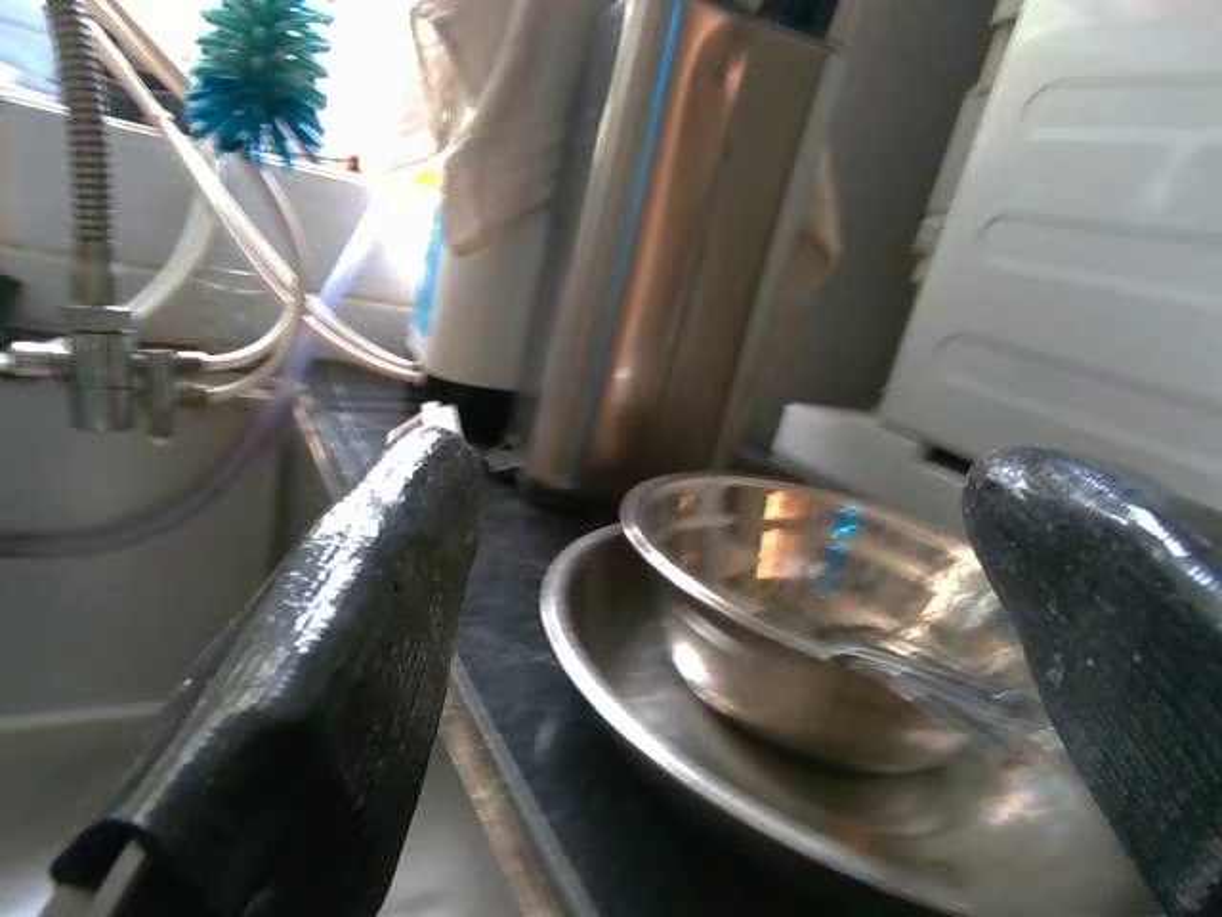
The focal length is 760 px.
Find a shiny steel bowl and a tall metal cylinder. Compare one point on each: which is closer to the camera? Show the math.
Shiny steel bowl: pixel (778, 568), depth ≈ 27.9 cm
Tall metal cylinder: pixel (694, 163), depth ≈ 34.6 cm
Depths: 27.9 < 34.6
Closer to the camera: shiny steel bowl
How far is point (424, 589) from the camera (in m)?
0.07
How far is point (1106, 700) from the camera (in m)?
0.08
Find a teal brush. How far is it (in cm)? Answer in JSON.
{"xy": [256, 100], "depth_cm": 32.6}
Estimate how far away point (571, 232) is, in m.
0.38
